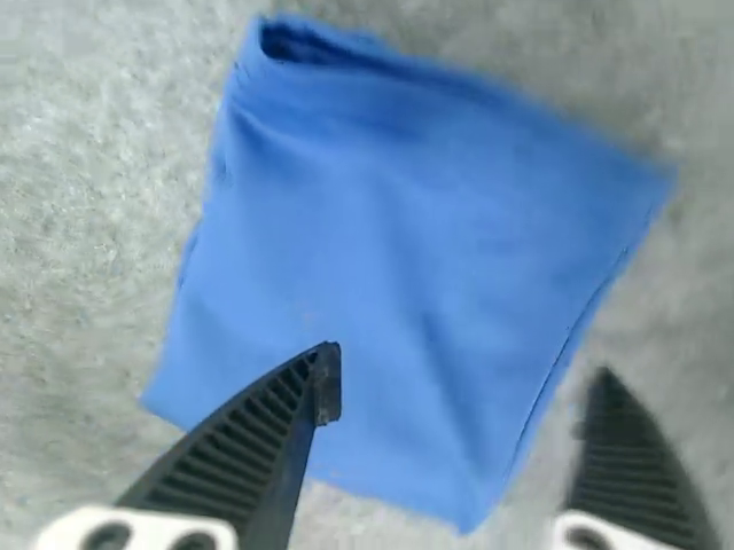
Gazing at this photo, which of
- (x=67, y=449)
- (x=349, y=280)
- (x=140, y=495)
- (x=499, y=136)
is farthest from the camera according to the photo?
(x=67, y=449)

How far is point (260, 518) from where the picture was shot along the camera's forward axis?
8.1cm

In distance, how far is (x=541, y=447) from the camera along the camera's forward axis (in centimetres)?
21.8

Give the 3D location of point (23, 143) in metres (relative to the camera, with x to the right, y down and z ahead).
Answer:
(-0.141, -0.053, 0.206)

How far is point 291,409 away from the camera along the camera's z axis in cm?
10.8

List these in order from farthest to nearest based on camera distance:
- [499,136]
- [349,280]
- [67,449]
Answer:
[67,449], [349,280], [499,136]

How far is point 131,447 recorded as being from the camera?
241 millimetres

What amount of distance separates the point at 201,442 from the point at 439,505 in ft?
0.528

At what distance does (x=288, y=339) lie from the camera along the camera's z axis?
0.214m

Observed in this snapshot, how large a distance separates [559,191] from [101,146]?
6.86 inches

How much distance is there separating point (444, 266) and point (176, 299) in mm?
113

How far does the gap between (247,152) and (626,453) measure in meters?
0.160

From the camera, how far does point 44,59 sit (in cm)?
19.5

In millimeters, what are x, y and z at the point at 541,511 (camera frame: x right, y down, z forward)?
(72, 103, 227)

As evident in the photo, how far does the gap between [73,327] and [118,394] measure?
36 mm

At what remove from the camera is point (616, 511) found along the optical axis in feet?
0.263

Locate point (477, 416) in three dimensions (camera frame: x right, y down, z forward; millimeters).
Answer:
(41, 58, 212)

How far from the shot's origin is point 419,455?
0.220 meters

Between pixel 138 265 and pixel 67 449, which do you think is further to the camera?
pixel 67 449

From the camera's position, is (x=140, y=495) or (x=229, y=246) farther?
(x=229, y=246)

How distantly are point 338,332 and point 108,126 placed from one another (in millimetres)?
120

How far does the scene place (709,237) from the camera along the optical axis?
0.611 ft
